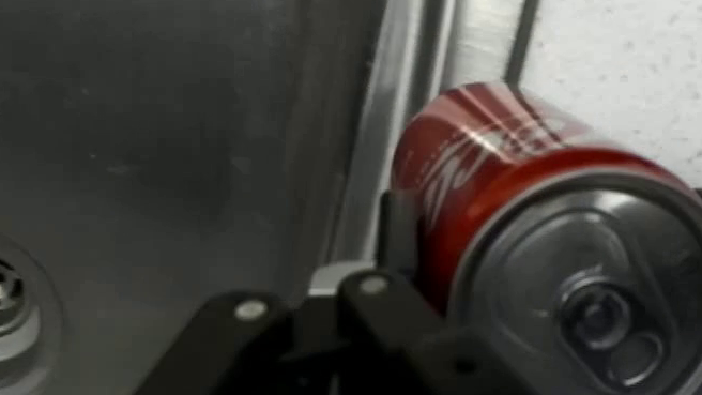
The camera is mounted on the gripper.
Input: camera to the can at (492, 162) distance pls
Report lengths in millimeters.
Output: The camera is 153 millimetres from the can at (492, 162).
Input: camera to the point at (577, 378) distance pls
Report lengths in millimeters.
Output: The camera is 146 millimetres from the point at (577, 378).
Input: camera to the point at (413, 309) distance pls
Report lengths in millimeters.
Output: The camera is 116 millimetres from the point at (413, 309).
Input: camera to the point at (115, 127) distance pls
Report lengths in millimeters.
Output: The camera is 400 millimetres from the point at (115, 127).
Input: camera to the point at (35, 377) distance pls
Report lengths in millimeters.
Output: The camera is 463 millimetres from the point at (35, 377).
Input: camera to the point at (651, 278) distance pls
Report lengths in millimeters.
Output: The camera is 142 millimetres from the point at (651, 278).
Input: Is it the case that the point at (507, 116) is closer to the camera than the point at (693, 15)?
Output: yes
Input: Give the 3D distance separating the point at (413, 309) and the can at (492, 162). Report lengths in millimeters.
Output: Close to 47 millimetres.
